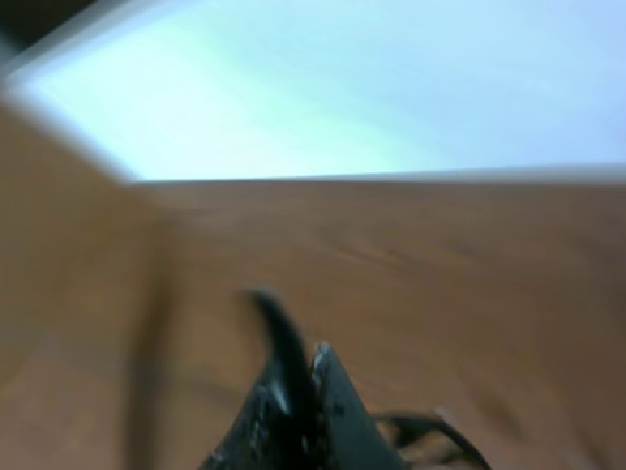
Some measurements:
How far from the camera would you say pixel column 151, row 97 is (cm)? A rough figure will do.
74 cm
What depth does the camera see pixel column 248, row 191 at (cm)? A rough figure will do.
85 cm
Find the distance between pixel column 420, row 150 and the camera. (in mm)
569 mm
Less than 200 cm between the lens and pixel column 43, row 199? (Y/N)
Y
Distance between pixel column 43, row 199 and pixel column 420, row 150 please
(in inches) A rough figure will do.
34 in
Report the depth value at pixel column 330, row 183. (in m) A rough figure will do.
0.74 m
